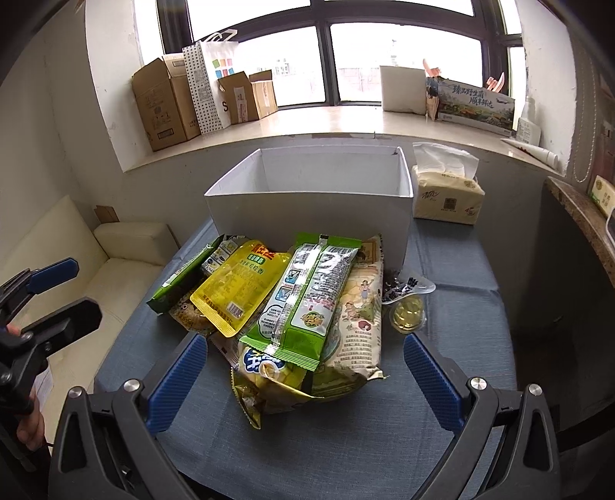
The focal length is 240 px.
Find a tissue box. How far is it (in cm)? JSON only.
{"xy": [442, 197], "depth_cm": 35.4}
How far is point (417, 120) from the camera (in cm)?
54.4
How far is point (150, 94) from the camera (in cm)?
59.2
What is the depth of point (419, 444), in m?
0.160
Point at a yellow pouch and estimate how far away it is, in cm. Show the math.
Position in the image: (231, 294)
Edge pixels: (208, 319), (274, 252)
Apparent size = √((274 - 208)² + (319 - 252)²) = 94 px
True size ≈ 11.0 cm
Distance = focal length × true size / apparent size = 240 × 11.0 / 94 = 28.1 cm
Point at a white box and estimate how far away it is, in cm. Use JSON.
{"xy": [364, 179], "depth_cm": 43.1}
